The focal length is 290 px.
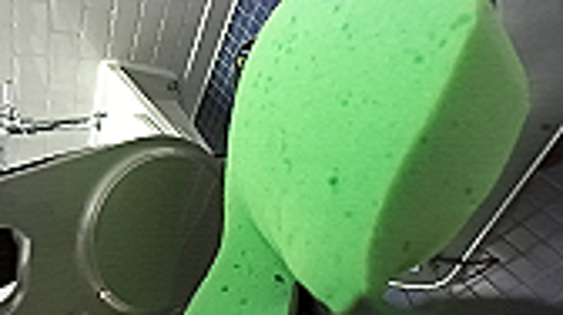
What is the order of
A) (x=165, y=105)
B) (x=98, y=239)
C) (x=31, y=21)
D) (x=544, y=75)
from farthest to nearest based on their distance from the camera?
1. (x=165, y=105)
2. (x=31, y=21)
3. (x=544, y=75)
4. (x=98, y=239)

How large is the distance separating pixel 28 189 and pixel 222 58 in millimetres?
1157

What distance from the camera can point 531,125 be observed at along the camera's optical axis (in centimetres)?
39.1

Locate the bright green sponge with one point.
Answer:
[360,142]

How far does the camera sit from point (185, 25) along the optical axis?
1.20 meters

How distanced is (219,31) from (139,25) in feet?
1.00

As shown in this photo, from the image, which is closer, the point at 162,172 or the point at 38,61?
the point at 162,172

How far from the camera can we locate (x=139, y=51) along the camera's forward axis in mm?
1139

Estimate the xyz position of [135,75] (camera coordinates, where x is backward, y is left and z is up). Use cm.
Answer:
(-111.1, 52.5, 32.3)

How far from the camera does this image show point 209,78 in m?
1.30

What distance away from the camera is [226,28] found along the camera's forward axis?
117.2cm

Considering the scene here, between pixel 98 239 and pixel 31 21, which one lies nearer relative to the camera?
pixel 98 239

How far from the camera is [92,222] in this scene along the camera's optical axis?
0.16 metres

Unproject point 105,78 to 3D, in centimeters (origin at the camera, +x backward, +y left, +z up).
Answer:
(-106.5, 61.4, 29.8)

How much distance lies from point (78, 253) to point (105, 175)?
0.04 m

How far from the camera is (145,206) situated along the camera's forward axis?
0.586 ft

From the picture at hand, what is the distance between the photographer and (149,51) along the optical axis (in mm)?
1169

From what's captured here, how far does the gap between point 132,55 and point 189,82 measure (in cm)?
29.5
